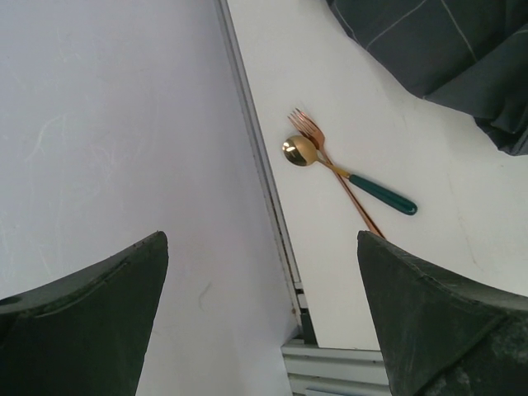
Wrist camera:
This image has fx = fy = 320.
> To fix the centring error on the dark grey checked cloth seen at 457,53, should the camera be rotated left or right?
Right
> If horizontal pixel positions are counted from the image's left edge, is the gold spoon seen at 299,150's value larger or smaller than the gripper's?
Larger
